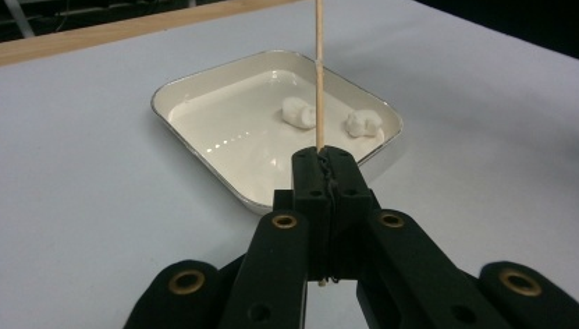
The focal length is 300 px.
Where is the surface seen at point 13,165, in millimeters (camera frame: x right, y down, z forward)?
(-173, 0, 187)

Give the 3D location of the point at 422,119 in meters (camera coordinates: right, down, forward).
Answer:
(0.120, -0.041, 0.270)

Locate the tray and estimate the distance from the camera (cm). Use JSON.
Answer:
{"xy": [206, 144], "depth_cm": 21.5}

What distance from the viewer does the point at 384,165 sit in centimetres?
22.3

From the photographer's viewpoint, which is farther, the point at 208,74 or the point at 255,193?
the point at 208,74

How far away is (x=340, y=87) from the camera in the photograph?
26.6 cm

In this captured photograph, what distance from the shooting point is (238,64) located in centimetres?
26.9

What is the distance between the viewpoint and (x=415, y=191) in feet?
0.682

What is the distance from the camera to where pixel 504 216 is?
7.91 inches

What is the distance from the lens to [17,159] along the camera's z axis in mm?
190

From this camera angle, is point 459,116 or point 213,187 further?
point 459,116

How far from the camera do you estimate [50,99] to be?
234 mm

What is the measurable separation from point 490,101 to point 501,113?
0.069 ft

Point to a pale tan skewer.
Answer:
(319,73)

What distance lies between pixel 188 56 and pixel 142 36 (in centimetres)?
6.5

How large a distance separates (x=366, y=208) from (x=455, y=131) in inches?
8.96

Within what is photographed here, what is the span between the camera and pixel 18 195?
173 millimetres

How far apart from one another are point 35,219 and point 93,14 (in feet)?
6.309

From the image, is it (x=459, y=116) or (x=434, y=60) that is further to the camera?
(x=434, y=60)
